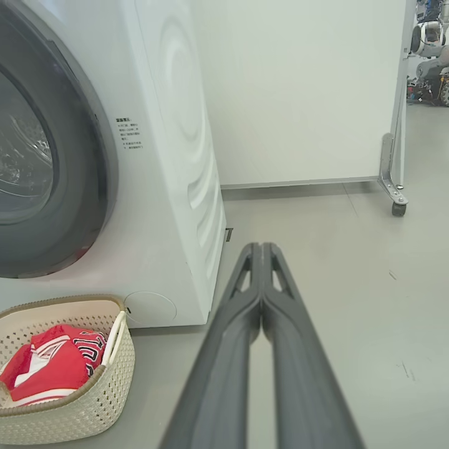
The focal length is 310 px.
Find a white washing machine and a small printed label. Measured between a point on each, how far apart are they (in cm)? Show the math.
White washing machine: at (34, 175), depth ~ 51.8 cm
Small printed label: at (128, 126), depth ~ 43.6 cm
Gap across the image ~ 20.0 cm
Depth gap = 51.8 - 43.6 = 8.2 cm
Total distance = sqrt(gap across the image**2 + depth gap**2) = sqrt(20.0**2 + 8.2**2) = 21.6 cm
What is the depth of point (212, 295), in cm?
73.9
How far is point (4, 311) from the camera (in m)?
0.589
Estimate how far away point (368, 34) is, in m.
0.823
